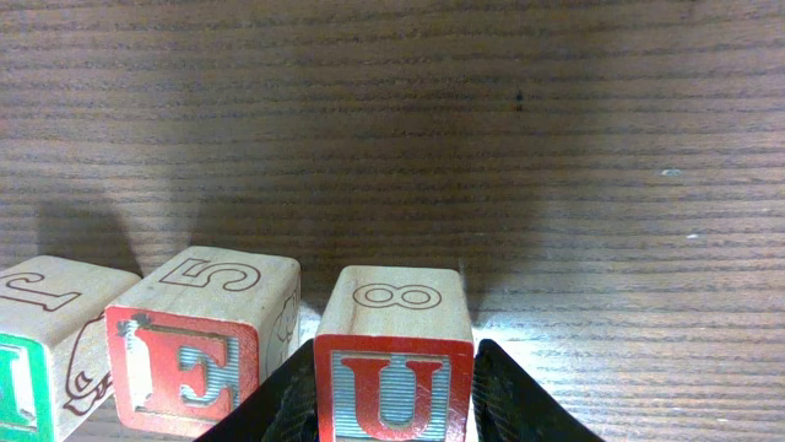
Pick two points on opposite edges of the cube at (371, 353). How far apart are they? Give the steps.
True size ≈ 2.9 cm
Endpoints: (314, 354), (472, 352)
Apparent size = √((472 − 314)² + (354 − 352)²) = 158 px
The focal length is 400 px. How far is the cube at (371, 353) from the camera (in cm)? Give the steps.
Depth = focal length × true size / apparent size = 400 × 2.9 / 158 = 7.3 cm
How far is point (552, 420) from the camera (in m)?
0.061
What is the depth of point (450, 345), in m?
0.073
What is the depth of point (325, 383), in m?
0.076
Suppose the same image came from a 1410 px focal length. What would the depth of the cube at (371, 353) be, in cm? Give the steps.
Depth = focal length × true size / apparent size = 1410 × 2.9 / 158 = 25.9 cm
